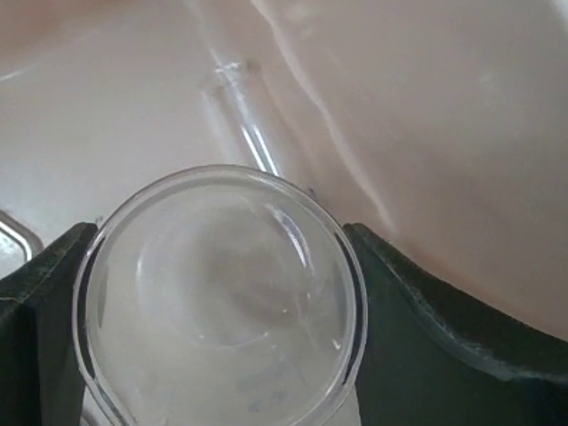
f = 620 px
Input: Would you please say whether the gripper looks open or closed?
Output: The gripper looks closed around an object.
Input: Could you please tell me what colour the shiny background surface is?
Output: The background surface is a pale pinkish beige.
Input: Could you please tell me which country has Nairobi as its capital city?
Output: Nairobi is the capital city of Kenya.
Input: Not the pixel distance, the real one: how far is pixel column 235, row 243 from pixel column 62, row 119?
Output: 0.101 meters
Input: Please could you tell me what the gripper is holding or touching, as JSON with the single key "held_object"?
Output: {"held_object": "clear round container"}
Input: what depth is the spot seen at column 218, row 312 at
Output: 0.140 meters
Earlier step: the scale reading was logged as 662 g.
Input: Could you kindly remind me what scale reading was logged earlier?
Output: 662 g
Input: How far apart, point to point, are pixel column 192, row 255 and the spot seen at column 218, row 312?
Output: 0.014 meters
